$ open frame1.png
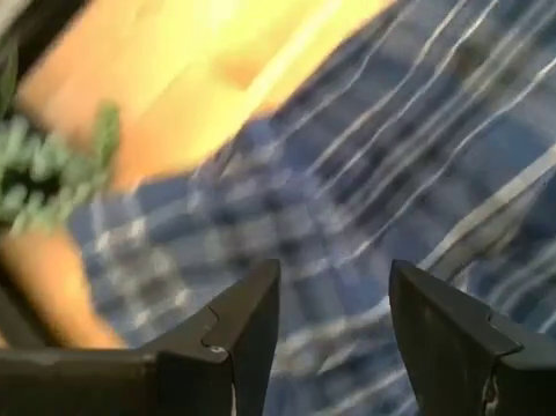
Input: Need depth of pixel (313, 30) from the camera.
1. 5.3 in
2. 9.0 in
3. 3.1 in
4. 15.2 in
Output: 2
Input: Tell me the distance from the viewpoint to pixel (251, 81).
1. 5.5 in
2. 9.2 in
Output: 2
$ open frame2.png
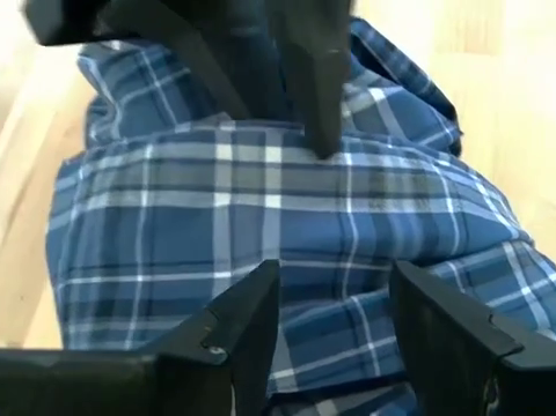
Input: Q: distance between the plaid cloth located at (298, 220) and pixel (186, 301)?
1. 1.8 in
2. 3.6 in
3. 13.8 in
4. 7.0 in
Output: 1
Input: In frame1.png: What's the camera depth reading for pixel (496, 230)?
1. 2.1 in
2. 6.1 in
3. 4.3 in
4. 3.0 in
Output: 2
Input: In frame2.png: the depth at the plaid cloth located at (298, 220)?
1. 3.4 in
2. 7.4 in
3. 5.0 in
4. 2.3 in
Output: 3
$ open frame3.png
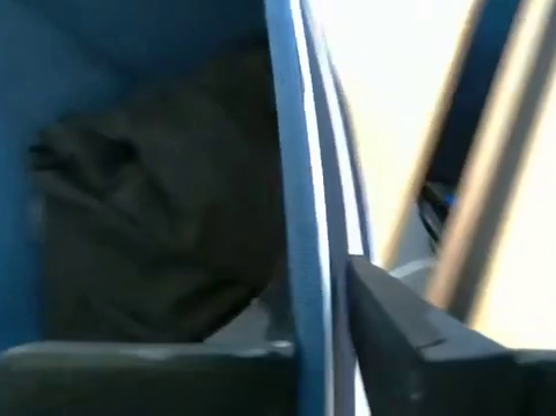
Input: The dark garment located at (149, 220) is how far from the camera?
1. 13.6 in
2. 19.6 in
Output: 1
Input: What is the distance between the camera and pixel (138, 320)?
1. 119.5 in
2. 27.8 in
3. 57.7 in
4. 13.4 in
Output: 4
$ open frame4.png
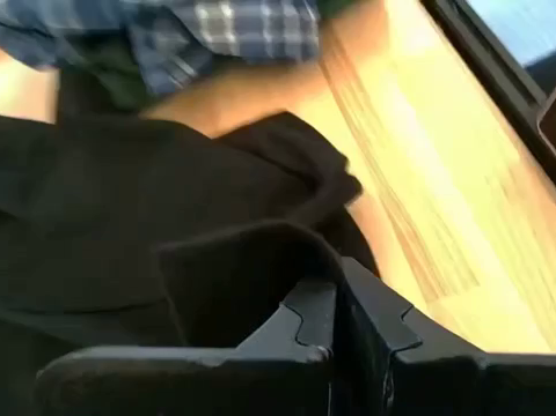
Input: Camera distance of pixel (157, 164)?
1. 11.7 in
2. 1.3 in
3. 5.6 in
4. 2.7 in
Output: 1
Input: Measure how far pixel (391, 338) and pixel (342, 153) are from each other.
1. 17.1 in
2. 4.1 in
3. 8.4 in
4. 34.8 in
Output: 3
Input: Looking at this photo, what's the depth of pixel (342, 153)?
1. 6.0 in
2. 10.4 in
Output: 2
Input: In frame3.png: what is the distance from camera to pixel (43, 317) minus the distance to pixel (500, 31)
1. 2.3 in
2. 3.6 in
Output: 1
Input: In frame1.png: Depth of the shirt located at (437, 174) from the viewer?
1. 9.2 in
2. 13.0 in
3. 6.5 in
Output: 3
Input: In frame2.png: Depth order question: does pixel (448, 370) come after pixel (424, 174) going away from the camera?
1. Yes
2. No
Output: 2
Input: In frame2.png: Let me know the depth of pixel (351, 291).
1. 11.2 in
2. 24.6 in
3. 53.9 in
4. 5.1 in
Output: 4
